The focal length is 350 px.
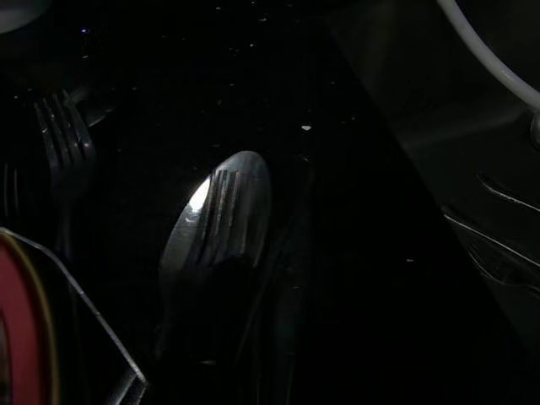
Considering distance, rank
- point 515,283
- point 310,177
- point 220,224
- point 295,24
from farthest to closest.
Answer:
1. point 515,283
2. point 295,24
3. point 310,177
4. point 220,224

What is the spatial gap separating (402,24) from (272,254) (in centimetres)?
26.1

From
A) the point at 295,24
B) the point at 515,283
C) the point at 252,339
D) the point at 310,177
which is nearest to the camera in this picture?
the point at 252,339

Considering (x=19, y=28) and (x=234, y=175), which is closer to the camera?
(x=234, y=175)

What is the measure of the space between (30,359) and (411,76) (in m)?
0.339

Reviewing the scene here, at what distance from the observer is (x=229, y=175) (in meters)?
0.124

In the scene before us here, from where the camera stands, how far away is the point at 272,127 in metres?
0.184

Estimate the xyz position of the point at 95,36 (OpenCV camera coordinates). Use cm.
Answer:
(-13.1, -12.5, 24.6)

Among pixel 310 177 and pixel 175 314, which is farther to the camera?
pixel 310 177

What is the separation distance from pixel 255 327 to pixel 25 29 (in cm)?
30.8

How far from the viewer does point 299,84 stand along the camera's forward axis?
0.201 meters

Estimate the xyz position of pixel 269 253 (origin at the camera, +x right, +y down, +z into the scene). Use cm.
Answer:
(-0.1, 1.5, 10.5)

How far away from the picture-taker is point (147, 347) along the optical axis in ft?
0.280

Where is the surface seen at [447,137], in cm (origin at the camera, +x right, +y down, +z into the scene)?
(19.6, -7.6, 37.7)

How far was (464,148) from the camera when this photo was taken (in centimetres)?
38.0

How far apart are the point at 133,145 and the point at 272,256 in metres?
0.113

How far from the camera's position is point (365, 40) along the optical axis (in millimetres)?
274

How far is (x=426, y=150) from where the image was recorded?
15.06 inches

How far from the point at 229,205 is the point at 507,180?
0.375 m

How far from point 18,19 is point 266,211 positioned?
282 millimetres

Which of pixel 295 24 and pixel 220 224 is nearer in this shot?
pixel 220 224

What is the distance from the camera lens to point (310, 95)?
196 millimetres

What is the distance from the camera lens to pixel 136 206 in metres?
0.131
